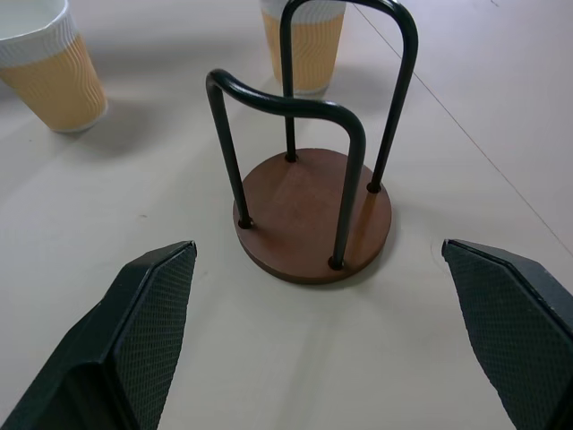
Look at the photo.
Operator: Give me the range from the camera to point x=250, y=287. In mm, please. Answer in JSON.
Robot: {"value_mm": 213}
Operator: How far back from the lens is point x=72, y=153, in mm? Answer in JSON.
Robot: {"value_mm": 287}
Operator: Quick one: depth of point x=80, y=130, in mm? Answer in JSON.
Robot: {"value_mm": 298}
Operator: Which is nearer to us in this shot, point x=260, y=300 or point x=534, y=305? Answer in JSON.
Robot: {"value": "point x=534, y=305"}
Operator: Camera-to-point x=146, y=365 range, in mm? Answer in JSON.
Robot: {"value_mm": 67}
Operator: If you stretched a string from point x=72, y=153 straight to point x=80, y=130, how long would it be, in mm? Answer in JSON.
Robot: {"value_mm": 24}
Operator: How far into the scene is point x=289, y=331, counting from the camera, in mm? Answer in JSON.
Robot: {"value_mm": 201}
